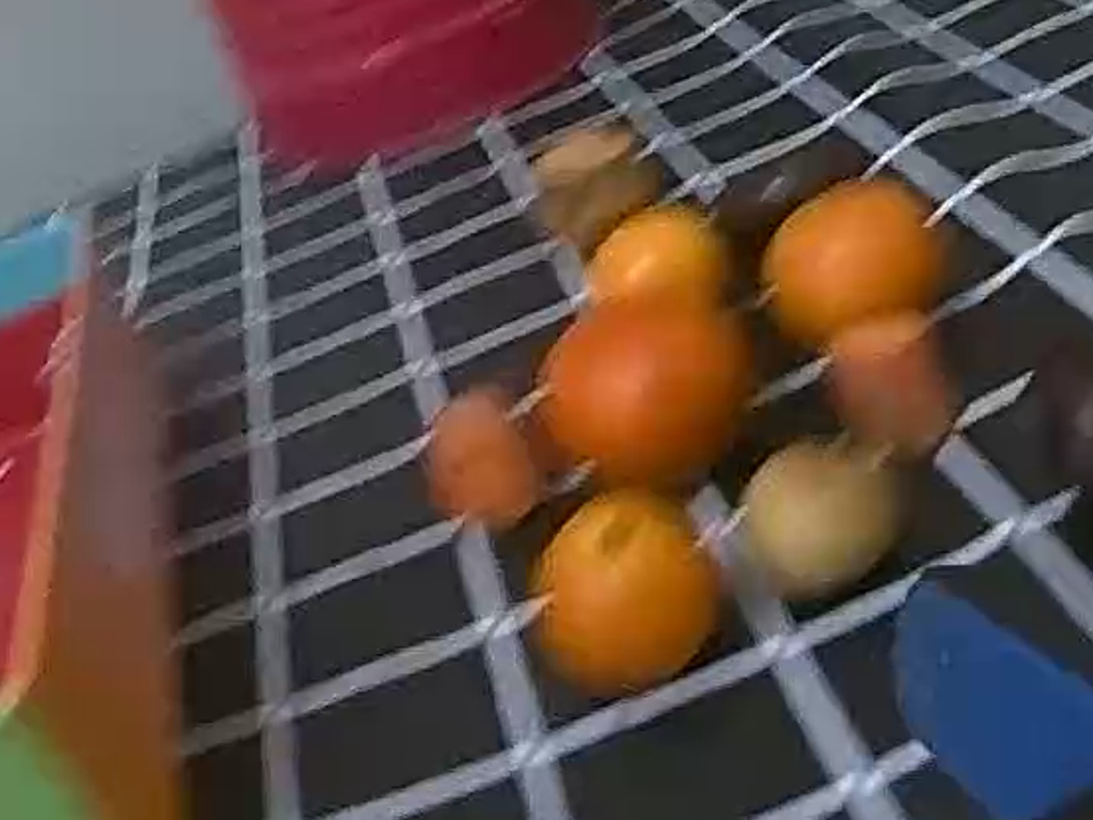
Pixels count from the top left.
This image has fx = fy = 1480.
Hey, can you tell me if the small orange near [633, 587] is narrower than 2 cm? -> Nope.
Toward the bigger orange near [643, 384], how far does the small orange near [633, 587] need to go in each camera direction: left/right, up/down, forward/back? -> Right 0.8 cm, up 2.8 cm, forward 4.6 cm.
